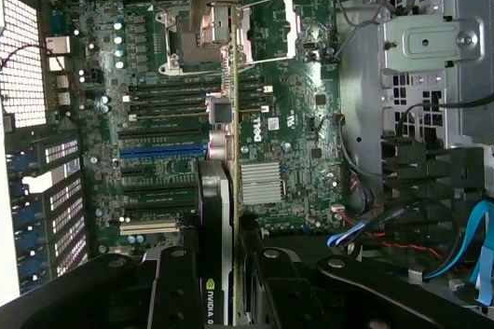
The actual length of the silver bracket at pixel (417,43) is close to 0.090 m.
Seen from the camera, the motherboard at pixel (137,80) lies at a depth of 0.396 m.
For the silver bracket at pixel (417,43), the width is 0.048 m.
